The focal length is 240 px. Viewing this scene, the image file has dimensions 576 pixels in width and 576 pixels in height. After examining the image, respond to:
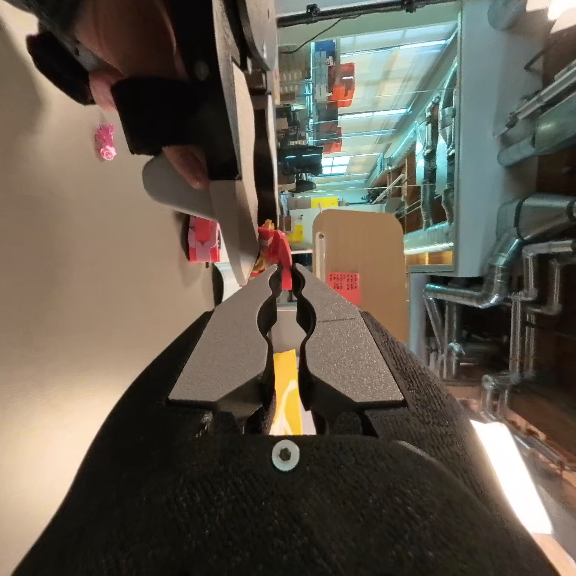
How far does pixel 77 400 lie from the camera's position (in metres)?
0.154

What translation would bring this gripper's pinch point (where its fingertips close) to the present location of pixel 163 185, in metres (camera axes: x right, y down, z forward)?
(-0.063, -0.039, -0.029)

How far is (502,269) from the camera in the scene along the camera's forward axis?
243.9cm

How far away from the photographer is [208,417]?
0.201 ft

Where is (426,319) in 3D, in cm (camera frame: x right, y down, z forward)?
(228.2, 52.8, 399.1)

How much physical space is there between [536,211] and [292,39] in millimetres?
3220

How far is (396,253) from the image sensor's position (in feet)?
1.974

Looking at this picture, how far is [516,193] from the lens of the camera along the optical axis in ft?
8.441

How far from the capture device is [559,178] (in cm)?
250.3

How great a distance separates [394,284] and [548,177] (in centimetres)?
334.6

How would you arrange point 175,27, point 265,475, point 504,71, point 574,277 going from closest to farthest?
point 265,475, point 175,27, point 574,277, point 504,71

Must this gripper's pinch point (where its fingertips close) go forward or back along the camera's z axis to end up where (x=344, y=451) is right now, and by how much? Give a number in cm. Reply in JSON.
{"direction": "back", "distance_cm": 10.3}

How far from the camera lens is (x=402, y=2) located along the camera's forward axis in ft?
2.442

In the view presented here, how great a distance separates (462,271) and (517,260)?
1.536 ft

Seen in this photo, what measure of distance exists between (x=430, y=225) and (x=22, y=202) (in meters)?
4.969

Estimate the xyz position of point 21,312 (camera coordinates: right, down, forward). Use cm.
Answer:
(-13.8, 1.3, 12.5)

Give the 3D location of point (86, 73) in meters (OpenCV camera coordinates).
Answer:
(-0.101, -0.108, 0.121)

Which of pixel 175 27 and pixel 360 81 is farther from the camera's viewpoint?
pixel 360 81

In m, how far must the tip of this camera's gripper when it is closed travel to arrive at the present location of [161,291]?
0.152

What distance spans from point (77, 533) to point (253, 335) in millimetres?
56

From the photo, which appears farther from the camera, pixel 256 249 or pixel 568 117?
pixel 568 117

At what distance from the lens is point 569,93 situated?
77.01 inches

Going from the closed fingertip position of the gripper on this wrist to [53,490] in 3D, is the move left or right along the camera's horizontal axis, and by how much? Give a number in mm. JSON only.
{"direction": "left", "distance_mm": 134}

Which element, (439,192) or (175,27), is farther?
(439,192)

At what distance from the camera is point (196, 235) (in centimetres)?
27.8

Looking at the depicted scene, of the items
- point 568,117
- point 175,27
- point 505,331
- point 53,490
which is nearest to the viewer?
point 175,27

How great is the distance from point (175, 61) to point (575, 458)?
3.559 meters
